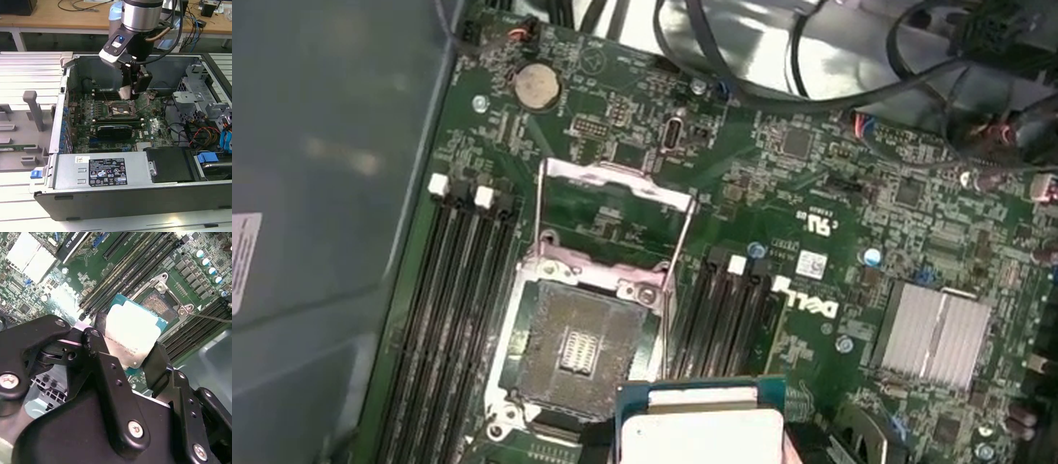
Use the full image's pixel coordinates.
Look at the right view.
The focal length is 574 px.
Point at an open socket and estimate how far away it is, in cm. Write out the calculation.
Position in the image: (578, 349)
Edges: (560, 439), (623, 166)
Apparent size = √((623 − 560)² + (439 − 166)²) = 280 px
True size ≈ 13.3 cm
Distance = focal length × true size / apparent size = 574 × 13.3 / 280 = 27.3 cm
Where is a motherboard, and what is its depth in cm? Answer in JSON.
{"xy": [844, 175], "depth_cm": 27.3}
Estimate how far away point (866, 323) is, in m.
0.276
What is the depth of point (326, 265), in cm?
20.7
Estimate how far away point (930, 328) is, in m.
0.266
